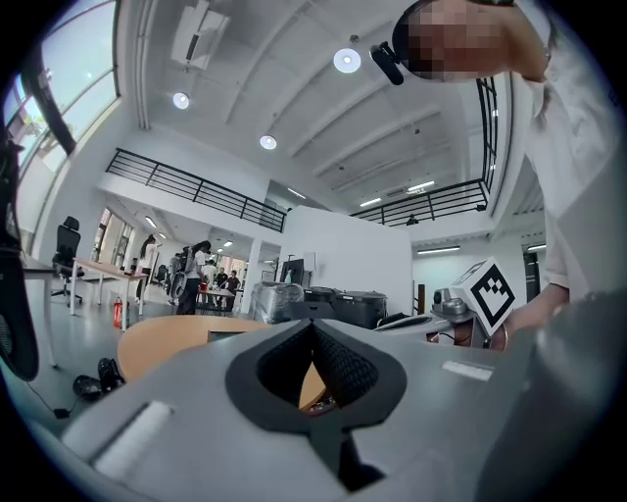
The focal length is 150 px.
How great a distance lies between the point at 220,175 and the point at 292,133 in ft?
9.47

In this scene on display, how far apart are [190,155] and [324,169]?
16.538 feet

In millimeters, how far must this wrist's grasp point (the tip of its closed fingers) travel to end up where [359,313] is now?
1644

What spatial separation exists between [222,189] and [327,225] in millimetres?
3371

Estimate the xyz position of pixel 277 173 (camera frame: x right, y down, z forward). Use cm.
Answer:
(-138.3, -295.8, 530.5)

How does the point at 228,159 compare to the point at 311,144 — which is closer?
the point at 228,159

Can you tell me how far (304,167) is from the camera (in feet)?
20.37

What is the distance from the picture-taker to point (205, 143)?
350.1 centimetres

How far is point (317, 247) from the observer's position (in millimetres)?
3530

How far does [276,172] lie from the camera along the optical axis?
5275 millimetres

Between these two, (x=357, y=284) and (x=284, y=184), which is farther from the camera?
(x=284, y=184)

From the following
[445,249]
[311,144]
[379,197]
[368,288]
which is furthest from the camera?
[379,197]

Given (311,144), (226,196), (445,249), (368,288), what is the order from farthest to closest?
(311,144)
(226,196)
(445,249)
(368,288)

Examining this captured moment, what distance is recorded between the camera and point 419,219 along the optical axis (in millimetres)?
3854

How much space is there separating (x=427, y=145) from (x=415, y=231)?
347.2cm

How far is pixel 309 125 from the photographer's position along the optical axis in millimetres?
4195

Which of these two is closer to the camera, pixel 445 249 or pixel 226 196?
pixel 445 249

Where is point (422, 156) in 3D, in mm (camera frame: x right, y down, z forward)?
(4125, -3500, 4286)

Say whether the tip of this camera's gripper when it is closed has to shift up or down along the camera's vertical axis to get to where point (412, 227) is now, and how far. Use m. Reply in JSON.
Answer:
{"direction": "up", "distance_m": 0.628}

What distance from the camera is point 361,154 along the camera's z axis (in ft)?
16.48

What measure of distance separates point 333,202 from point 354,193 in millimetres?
1195

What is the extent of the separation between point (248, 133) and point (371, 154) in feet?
15.30

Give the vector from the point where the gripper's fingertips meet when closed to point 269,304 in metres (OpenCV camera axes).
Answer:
(-0.487, 0.560, 1.432)

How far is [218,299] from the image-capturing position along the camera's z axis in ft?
16.87

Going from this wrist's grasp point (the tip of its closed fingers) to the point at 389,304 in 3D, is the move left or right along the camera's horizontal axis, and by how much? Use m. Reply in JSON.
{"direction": "right", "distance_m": 1.143}

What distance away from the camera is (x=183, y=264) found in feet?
6.40

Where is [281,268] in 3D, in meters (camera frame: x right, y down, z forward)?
(-0.890, 0.539, 4.081)
